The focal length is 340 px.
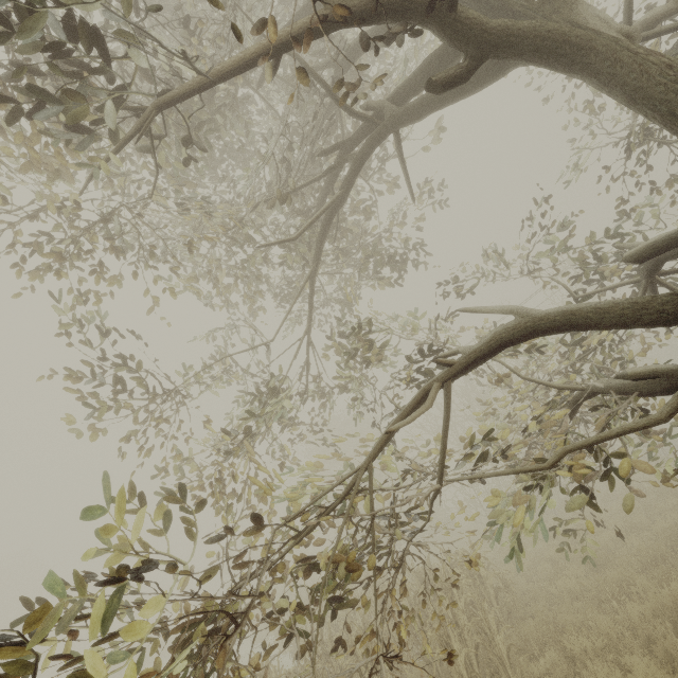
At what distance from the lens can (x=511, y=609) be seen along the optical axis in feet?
25.8

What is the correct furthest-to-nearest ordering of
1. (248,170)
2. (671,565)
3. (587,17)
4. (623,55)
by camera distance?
(671,565) → (248,170) → (587,17) → (623,55)

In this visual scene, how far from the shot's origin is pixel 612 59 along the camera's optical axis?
2.47 metres

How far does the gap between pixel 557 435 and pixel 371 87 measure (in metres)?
3.71

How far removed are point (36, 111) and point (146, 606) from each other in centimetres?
337

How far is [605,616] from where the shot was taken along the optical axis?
679 centimetres

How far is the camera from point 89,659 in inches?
57.5

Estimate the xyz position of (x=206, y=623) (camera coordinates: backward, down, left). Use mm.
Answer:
(-2732, 2293, 1072)

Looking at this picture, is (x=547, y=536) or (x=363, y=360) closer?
(x=547, y=536)

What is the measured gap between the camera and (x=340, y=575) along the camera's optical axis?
2748 millimetres

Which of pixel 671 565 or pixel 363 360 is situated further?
pixel 671 565

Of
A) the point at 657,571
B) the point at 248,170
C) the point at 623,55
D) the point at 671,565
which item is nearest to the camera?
the point at 623,55

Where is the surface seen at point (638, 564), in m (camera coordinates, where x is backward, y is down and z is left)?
(-7.68, 5.10, -6.78)

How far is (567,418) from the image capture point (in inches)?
143

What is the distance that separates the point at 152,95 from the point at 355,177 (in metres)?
2.62

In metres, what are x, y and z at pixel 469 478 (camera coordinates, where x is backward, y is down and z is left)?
(-3.00, 1.23, -1.16)

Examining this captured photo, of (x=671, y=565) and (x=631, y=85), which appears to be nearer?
(x=631, y=85)

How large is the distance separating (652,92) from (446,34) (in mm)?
1492

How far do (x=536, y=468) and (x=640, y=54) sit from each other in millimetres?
3155

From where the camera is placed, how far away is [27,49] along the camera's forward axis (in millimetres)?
2164

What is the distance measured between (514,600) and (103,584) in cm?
1004

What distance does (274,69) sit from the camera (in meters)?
2.73
